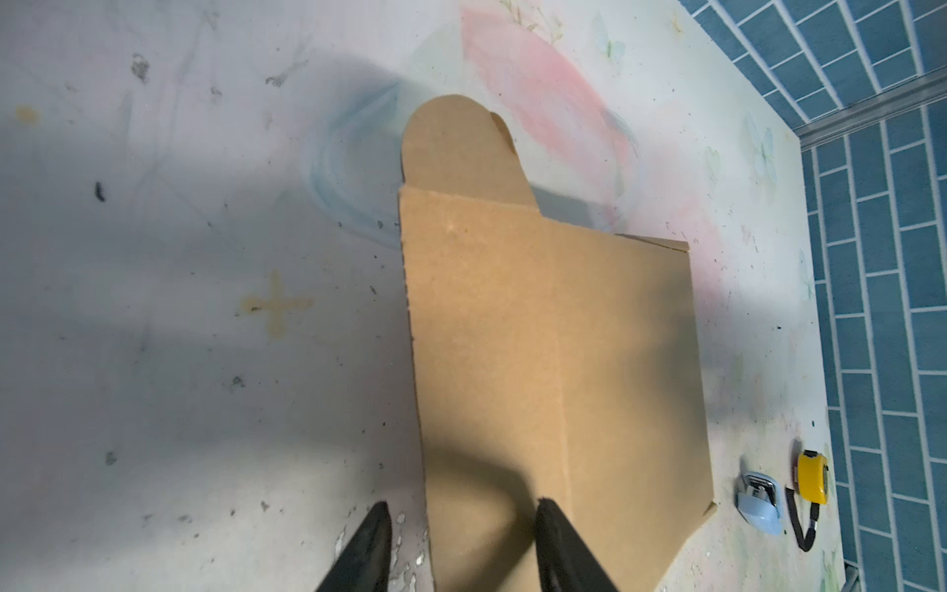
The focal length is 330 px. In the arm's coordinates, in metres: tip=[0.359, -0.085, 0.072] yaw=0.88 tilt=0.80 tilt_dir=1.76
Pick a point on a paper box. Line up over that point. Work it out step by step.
Paper box: pixel (524, 323)
Going straight down, the gripper lands at: (457, 516)
Error right in the picture ≈ 0.020 m
Error up in the picture ≈ 0.051 m
Picture right, in the arm's axes = (cos(yaw), sin(yaw)) = (cos(0.88), sin(0.88)) = (0.637, 0.771)
Picture up, in the arm's axes = (-sin(yaw), cos(yaw)) = (-0.771, 0.637)
Move = error right * picture right + error up * picture up = 0.020 * (0.637, 0.771) + 0.051 * (-0.771, 0.637) = (-0.027, 0.048) m
Target = tip + move = (0.359, -0.085) + (-0.027, 0.048) = (0.332, -0.037) m
Distance to move = sqrt((-0.027)^2 + 0.048^2) = 0.055 m
Already lined up (within 0.02 m)? 0.055 >= 0.02, so no
